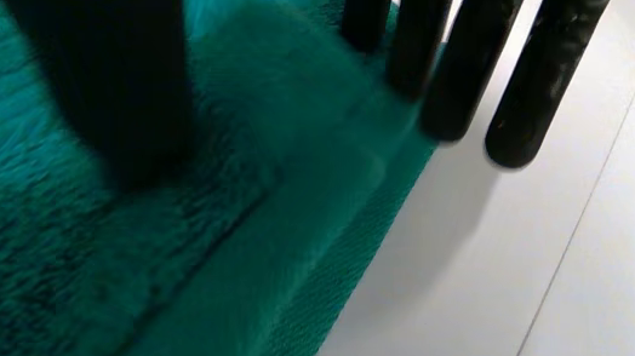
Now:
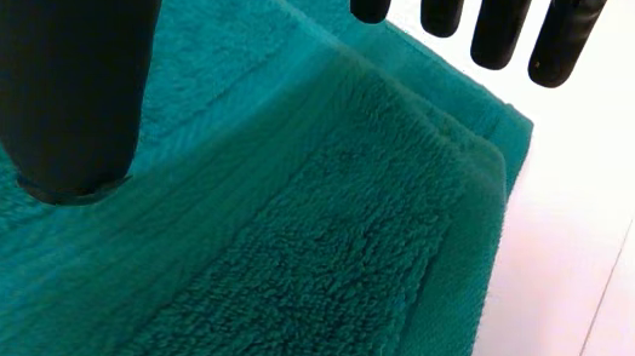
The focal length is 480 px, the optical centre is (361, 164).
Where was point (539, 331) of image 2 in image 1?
[459, 333]
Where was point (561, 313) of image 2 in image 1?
[492, 308]
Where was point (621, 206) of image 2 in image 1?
[578, 178]
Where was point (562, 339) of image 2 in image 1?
[490, 344]
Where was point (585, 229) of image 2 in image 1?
[533, 203]
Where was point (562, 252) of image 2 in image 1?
[500, 230]
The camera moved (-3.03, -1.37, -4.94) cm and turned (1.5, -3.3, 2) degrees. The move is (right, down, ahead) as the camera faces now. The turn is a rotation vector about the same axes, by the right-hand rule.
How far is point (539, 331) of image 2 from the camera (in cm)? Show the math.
Match in image 1: (459, 333)
Lens distortion: small
Corrected for the turn = (459, 333) rotated by (-1.5, 3.3, -2) degrees = (496, 346)
Parallax in x = 496 − 539 = -43 px
Pixels from centre = 496 − 361 = 135 px
Depth = (focal length × move right − pixels from centre × move ahead) ÷ parallax = (480 × (-3.03) − 135 × (-4.94)) ÷ (-43) = (-1454.4 − (-666.9)) ÷ (-43) = -787.5 ÷ (-43) = 18.3 cm
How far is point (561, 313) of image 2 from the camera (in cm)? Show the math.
Match in image 1: (492, 308)
Lens distortion: small
Corrected for the turn = (492, 308) rotated by (-1.5, 3.3, -2) degrees = (529, 319)
Parallax in x = 529 − 561 = -32 px
Pixels from centre = 529 − 361 = 168 px
Depth = (focal length × move right − pixels from centre × move ahead) ÷ parallax = (480 × (-3.03) − 168 × (-4.94)) ÷ (-32) = (-1454.4 − (-829.92)) ÷ (-32) = -624.48 ÷ (-32) = 19.5 cm
